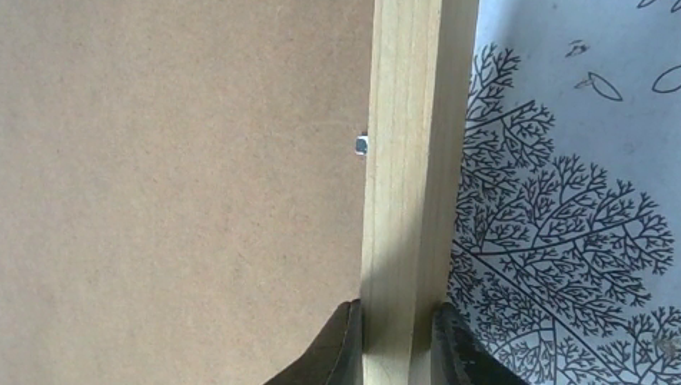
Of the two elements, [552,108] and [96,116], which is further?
[96,116]

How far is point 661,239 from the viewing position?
11.3cm

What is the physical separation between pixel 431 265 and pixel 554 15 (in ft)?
0.185

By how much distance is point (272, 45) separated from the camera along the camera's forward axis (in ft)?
0.500

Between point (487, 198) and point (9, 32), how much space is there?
0.603 ft

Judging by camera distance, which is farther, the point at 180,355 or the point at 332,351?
the point at 180,355

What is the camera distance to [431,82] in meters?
0.122

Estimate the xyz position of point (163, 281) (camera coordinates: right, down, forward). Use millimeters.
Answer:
(-58, 30, 208)

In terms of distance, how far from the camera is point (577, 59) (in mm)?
116

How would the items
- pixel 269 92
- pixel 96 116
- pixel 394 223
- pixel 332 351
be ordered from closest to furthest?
1. pixel 332 351
2. pixel 394 223
3. pixel 269 92
4. pixel 96 116

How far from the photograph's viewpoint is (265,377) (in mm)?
187

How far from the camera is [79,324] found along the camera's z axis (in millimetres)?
255

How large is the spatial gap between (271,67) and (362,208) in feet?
0.135

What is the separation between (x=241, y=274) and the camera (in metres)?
0.181

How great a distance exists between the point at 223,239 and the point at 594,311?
0.344ft

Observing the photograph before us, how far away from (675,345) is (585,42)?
2.44 inches

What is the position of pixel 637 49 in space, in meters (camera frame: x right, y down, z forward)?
(0.054, -0.026, 0.109)

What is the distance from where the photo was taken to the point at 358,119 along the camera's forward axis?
0.140 metres

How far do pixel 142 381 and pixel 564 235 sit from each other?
175 millimetres

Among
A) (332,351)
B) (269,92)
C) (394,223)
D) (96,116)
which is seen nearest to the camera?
(332,351)

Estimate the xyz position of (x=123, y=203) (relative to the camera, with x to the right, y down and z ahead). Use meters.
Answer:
(-0.071, 0.004, 0.211)

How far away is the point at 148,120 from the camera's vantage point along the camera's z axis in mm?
191

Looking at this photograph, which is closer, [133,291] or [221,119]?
[221,119]
